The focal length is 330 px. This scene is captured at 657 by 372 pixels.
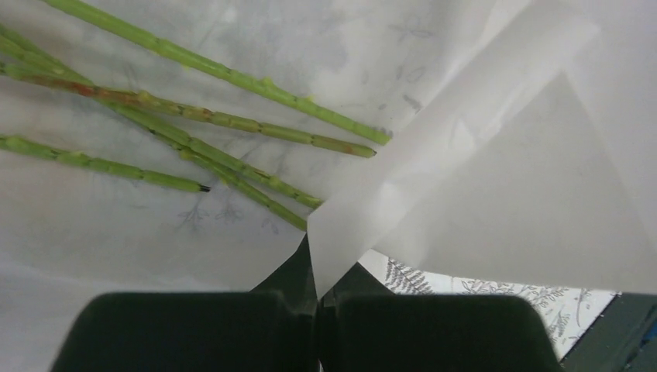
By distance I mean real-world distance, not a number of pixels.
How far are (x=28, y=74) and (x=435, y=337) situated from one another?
0.490 feet

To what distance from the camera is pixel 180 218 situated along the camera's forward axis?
5.56 inches

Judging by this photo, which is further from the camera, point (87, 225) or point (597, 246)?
point (597, 246)

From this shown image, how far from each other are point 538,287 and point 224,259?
0.193 m

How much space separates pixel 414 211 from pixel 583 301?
0.507ft

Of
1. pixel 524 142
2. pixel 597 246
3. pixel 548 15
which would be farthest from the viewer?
pixel 597 246

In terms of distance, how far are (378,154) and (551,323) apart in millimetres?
182

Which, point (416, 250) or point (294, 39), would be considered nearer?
point (294, 39)

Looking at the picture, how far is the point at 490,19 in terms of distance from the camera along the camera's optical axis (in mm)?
146

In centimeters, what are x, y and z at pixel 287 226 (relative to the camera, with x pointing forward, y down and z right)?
(15.4, 1.7, -2.0)

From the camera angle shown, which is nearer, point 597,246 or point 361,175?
point 361,175

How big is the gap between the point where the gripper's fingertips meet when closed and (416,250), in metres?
0.058

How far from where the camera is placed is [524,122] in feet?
0.563

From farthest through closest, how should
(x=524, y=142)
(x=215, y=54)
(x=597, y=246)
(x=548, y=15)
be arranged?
1. (x=597, y=246)
2. (x=524, y=142)
3. (x=548, y=15)
4. (x=215, y=54)

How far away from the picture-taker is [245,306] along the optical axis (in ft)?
0.108

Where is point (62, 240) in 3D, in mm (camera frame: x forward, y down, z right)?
(133, 21, -108)

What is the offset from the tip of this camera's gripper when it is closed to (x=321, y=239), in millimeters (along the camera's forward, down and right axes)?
(-24, 0, -1)

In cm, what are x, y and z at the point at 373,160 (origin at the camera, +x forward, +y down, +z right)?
(15.5, -1.3, 2.0)

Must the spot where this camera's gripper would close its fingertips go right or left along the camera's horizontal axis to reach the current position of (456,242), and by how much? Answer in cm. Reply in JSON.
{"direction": "right", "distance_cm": 7.1}

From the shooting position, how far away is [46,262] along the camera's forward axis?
13.4 cm

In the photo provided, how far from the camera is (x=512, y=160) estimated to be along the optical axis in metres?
0.177

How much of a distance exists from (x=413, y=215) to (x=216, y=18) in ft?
0.410

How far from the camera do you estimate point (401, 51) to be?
14.1 centimetres

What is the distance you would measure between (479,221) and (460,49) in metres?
0.089

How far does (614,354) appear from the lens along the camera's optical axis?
0.251 metres

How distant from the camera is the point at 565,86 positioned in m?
0.170

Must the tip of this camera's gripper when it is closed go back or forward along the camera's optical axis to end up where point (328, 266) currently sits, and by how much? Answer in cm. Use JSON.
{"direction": "back", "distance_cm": 5.3}
